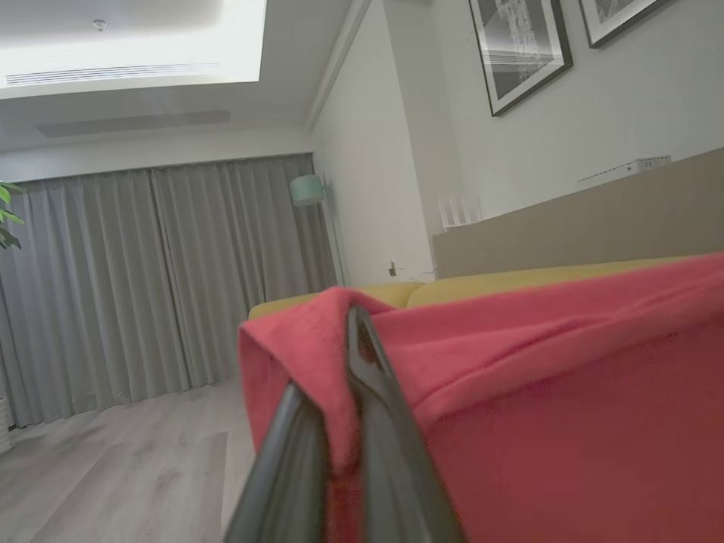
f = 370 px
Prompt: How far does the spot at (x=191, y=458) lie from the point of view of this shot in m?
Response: 1.75 m

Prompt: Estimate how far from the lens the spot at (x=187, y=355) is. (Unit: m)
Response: 3.23 m

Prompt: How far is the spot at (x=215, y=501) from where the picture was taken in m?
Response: 1.33 m

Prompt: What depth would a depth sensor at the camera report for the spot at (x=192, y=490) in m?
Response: 1.44 m

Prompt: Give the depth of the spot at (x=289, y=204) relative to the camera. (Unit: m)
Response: 3.64 m

